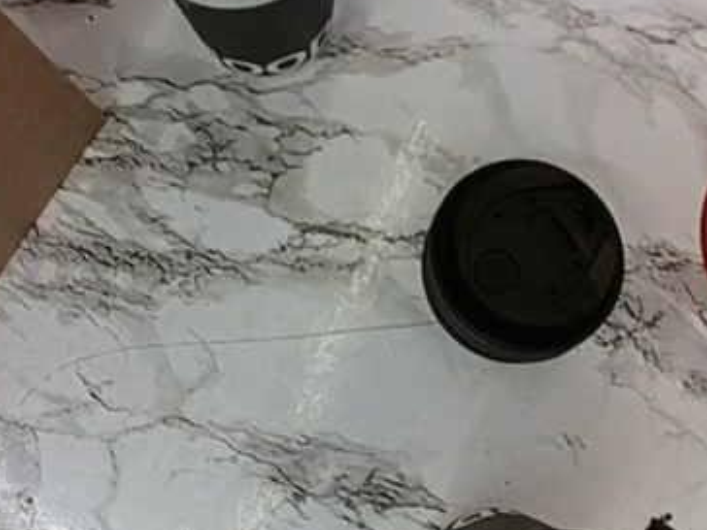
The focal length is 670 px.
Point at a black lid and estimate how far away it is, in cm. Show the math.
Position in the image: (525, 259)
Endpoints: (523, 160), (523, 360)
Apparent span = 360 − 160 = 200 px
Real span ≈ 8.6 cm
Depth = focal length × real span / apparent span = 670 × 8.6 / 200 = 28.8 cm
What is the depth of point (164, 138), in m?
0.32
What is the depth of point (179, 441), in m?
0.29
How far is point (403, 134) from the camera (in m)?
0.32
